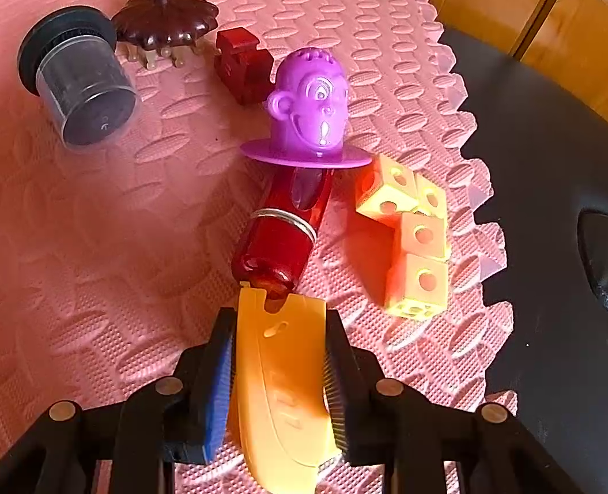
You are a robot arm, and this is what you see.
What's the z-distance of pixel (176, 352) from the camera? approx. 122 millimeters
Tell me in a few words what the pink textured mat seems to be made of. Soft foam
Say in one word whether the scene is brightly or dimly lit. Brightly
i need the depth for pixel (260, 180) approx. 163 millimeters
In this picture, how far from the camera is the red block at (245, 62)? approx. 156 millimeters
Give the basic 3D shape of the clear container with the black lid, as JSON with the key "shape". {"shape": "cylinder"}
For the brown scalp brush at (164, 19) and the purple-headed red toy at (302, 163), which is farther from the camera? the brown scalp brush
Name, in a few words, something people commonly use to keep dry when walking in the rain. An umbrella or raincoat
